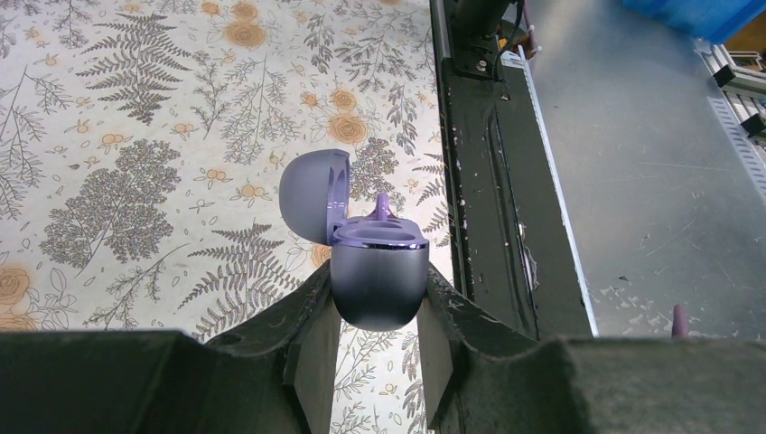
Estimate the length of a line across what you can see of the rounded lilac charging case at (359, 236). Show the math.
True size: about 5.3 cm
Opposite edges: (309, 153), (410, 320)
Apparent size = sqrt((410 - 309)^2 + (320 - 153)^2) = 195 px
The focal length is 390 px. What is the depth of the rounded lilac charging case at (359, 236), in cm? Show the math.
Depth = focal length * true size / apparent size = 390 * 5.3 / 195 = 10.6 cm
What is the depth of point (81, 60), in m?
0.38
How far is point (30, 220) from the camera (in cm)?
30.0
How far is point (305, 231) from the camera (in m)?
0.10
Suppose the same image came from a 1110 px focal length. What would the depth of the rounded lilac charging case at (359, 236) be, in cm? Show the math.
Depth = focal length * true size / apparent size = 1110 * 5.3 / 195 = 30.2 cm
